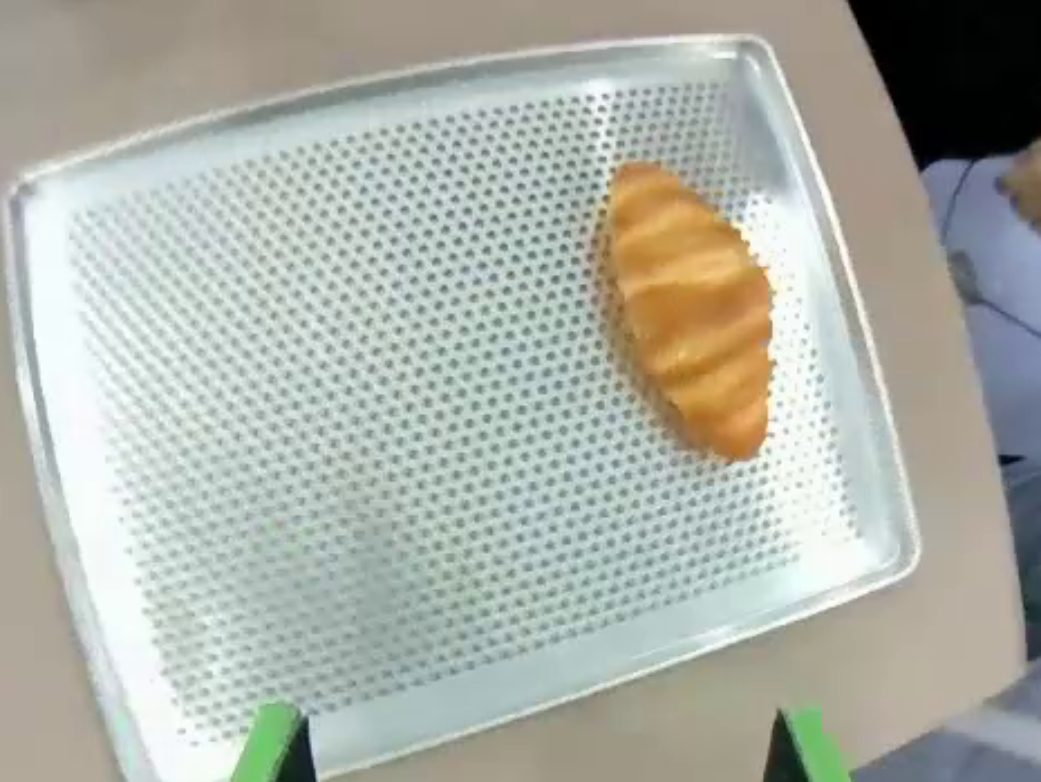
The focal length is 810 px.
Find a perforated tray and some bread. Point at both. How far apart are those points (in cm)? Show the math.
Perforated tray: pixel (363, 476), depth ≈ 35.0 cm
Bread: pixel (692, 281), depth ≈ 33.3 cm
Difference across the image ≈ 16.5 cm
Depth difference = 35.0 - 33.3 = 1.7 cm
Total distance = √(difference across the image² + depth difference²) = √(16.5² + 1.7²) = 16.6 cm
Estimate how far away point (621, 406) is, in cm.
37.6
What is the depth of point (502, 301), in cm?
36.5
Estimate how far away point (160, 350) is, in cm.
33.2
